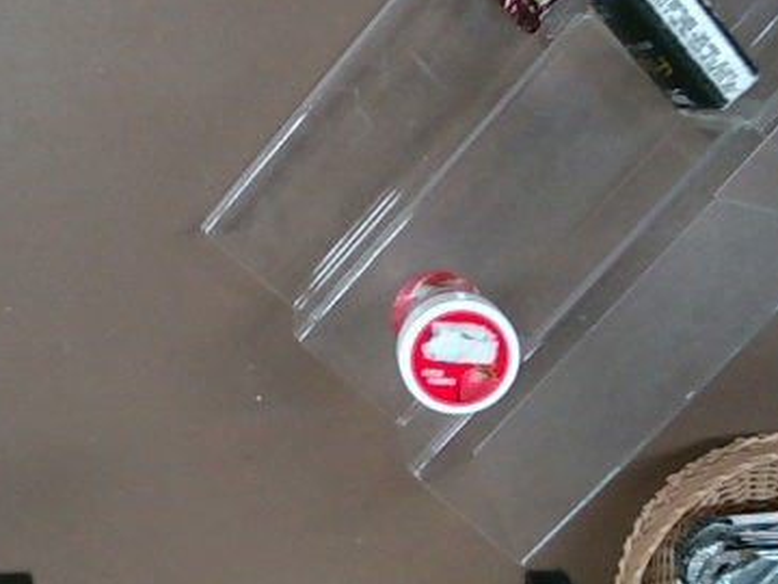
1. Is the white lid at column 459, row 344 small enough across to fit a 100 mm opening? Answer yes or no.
yes
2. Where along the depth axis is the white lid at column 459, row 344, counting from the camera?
37.4 cm
